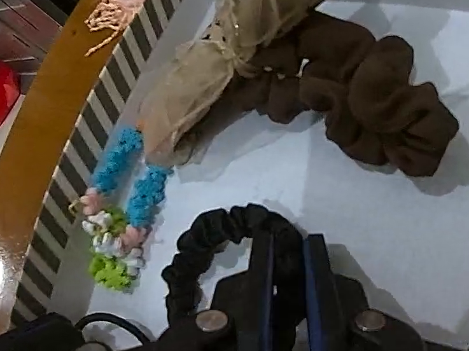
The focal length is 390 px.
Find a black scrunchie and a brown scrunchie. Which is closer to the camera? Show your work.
Black scrunchie: pixel (216, 227), depth ~ 13.9 cm
Brown scrunchie: pixel (354, 78), depth ~ 11.1 cm
Comparison: 11.1 < 13.9
Closer to the camera: brown scrunchie
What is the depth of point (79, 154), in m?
0.16
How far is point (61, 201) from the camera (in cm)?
15.3
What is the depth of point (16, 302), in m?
0.13
